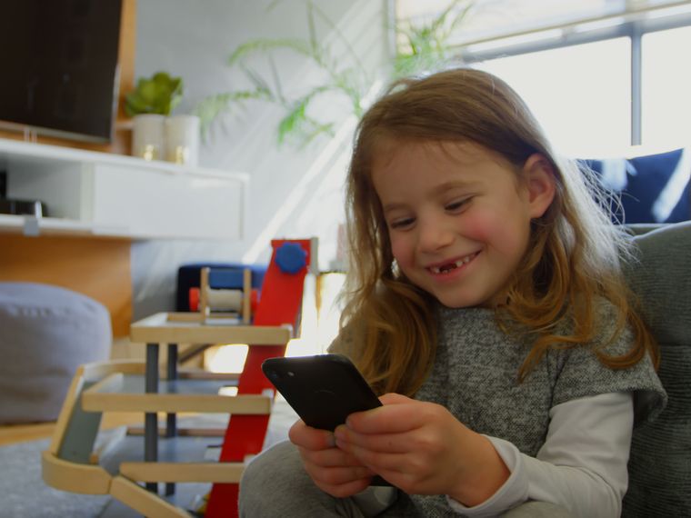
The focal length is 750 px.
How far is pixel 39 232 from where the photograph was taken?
2.08 metres

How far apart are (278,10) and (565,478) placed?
9.90 ft

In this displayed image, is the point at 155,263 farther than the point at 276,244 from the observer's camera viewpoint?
Yes

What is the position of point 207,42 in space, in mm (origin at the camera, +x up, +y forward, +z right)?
(878, 3002, -558)

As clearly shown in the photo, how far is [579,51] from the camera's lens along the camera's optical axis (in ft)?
11.5

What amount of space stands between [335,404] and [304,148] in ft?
9.69

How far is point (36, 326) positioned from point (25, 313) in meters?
0.04

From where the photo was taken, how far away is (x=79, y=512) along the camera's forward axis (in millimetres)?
1269

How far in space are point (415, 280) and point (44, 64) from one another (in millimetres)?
1939

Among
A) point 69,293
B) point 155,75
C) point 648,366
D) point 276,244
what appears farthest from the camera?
point 155,75

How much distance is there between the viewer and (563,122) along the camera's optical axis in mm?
3458

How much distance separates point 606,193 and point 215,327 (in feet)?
2.03

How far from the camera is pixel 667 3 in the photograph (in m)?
3.18

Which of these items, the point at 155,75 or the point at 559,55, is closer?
the point at 155,75

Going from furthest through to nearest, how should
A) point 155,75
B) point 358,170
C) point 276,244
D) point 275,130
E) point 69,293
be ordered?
point 275,130 → point 155,75 → point 69,293 → point 276,244 → point 358,170

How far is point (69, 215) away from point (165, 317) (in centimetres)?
112

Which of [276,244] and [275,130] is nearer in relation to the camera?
[276,244]

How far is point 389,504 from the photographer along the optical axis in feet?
2.39

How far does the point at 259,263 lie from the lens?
3241 millimetres

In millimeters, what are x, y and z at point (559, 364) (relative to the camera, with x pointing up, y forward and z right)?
(-95, 683, 191)

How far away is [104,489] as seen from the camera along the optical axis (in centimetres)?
110

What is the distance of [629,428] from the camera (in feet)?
2.15

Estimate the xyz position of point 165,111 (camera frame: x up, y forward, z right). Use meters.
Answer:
(0.53, 2.66, -0.65)
